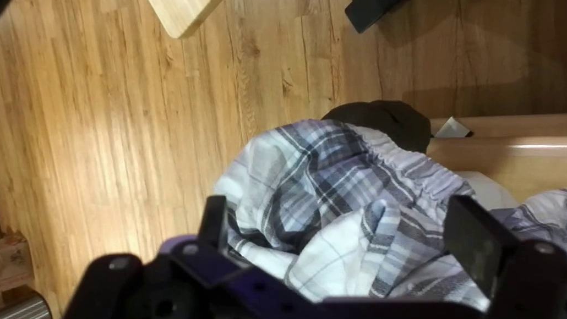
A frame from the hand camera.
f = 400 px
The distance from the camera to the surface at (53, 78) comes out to 1.91 metres.
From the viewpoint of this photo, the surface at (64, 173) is 1.99 metres away.
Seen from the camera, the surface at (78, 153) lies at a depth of 1.89 metres.
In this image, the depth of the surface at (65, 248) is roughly 2.11 metres.
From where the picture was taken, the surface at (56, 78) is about 1.90 metres away.
